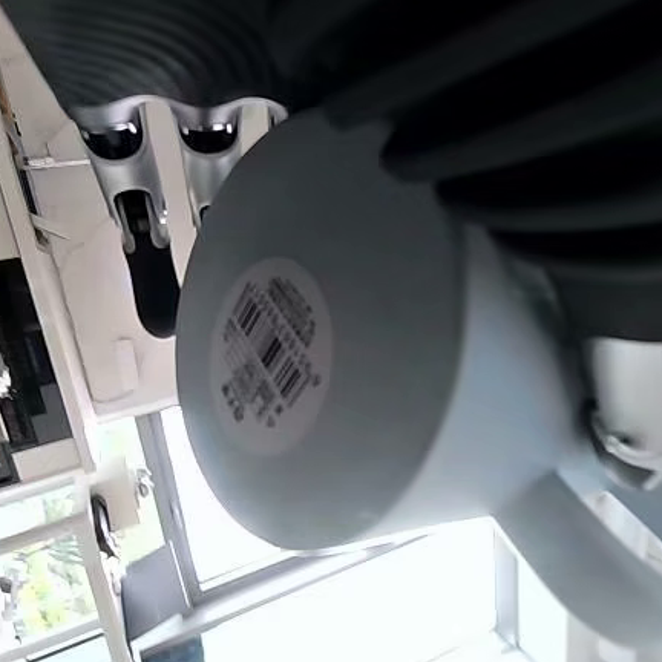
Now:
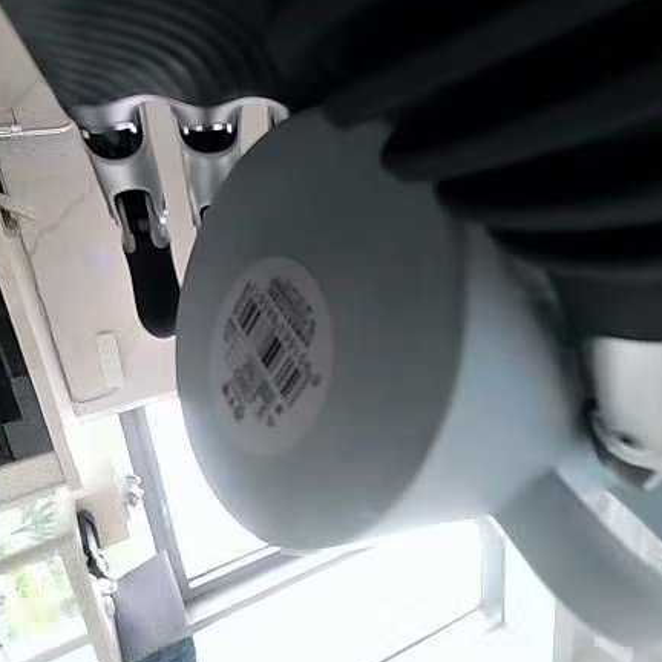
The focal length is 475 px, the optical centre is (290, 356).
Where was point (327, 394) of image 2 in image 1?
moved
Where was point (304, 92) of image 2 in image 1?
on the gripper
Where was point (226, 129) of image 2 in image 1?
on the gripper
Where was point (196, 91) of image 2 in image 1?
on the gripper
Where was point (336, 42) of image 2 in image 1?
on the gripper
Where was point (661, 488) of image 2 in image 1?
on the gripper
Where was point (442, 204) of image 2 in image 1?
on the gripper
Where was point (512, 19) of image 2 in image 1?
on the gripper
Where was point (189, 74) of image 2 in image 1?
on the gripper
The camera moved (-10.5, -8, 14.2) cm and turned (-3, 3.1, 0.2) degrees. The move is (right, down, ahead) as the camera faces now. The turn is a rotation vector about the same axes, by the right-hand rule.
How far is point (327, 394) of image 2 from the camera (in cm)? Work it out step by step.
Same point in image 1: it moved, so can't triangulate
Depth ≈ 7.7 cm
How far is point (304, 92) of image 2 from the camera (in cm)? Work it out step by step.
Same point in image 1: it moves with the camera, so can't triangulate
Depth ≈ 7.2 cm
